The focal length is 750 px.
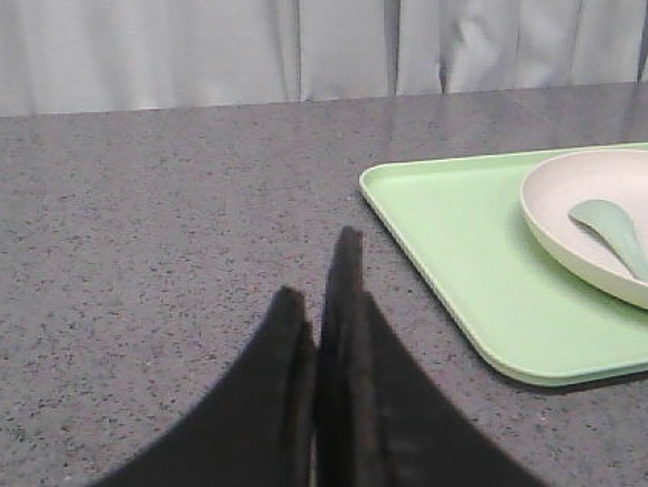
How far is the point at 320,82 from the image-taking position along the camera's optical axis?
78.5 centimetres

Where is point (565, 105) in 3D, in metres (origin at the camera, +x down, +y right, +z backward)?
(-0.149, 0.262, -0.804)

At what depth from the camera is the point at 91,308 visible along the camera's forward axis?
1.473ft

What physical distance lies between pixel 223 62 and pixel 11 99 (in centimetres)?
20.3

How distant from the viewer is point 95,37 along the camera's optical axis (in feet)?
2.310

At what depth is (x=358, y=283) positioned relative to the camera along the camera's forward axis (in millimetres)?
118

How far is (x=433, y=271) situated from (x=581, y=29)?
49.5 centimetres

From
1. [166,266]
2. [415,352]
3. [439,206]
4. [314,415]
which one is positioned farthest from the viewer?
[439,206]

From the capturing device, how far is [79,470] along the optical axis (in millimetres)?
344

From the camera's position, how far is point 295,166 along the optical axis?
0.637m

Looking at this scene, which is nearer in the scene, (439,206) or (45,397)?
(45,397)

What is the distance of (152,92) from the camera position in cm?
74.8

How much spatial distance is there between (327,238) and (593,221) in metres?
0.187

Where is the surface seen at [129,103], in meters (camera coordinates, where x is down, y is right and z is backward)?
(-0.140, -0.194, -0.747)

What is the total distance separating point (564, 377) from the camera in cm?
39.1

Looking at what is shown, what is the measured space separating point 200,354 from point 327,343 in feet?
1.010

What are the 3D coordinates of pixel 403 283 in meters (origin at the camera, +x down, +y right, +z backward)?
(0.025, 0.050, -0.484)

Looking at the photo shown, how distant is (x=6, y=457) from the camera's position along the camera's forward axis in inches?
13.77

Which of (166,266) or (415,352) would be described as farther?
(166,266)

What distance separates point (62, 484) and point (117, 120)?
17.73 inches

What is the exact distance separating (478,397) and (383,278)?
11.7 cm

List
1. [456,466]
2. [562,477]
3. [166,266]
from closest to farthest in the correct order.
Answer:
[456,466], [562,477], [166,266]

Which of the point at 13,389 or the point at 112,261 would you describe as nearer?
the point at 13,389
